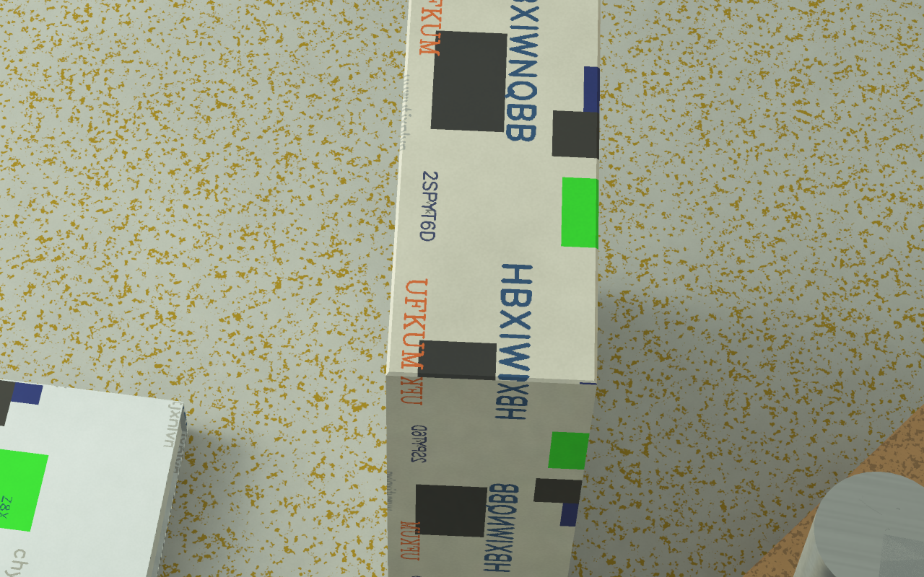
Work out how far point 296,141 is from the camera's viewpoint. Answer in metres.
1.015 meters
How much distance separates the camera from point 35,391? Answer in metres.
0.923 meters
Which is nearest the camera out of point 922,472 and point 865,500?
point 865,500
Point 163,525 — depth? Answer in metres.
0.920 meters
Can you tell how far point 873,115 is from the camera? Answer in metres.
1.029 meters
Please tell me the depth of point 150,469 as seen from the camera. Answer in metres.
0.907 meters
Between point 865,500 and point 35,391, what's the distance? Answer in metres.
0.595 meters
